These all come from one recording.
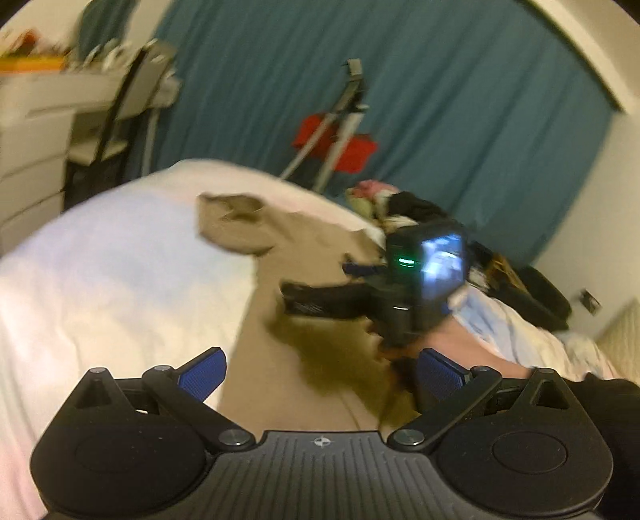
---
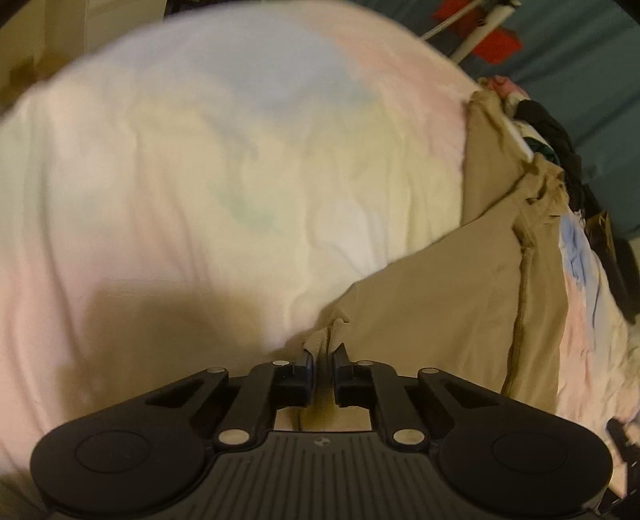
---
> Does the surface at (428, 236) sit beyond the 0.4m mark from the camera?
No
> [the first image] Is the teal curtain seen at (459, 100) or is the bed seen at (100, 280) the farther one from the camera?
Looks like the teal curtain.
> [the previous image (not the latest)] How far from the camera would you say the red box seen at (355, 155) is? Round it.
About 1.4m from the camera.
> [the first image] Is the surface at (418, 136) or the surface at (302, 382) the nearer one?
The surface at (302, 382) is closer.
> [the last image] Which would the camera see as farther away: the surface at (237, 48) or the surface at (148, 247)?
It would be the surface at (237, 48).
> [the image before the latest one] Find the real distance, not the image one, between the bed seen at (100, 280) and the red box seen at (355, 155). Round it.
Just about 1.3m.
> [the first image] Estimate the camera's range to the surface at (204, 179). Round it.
About 0.6m.
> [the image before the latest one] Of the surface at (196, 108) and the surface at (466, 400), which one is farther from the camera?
The surface at (196, 108) sits farther back.
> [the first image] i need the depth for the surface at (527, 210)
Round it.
It's roughly 1.7m from the lens.
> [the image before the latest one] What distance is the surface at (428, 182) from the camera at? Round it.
Around 1.7m.
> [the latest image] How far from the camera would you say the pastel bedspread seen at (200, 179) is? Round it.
Approximately 0.2m.
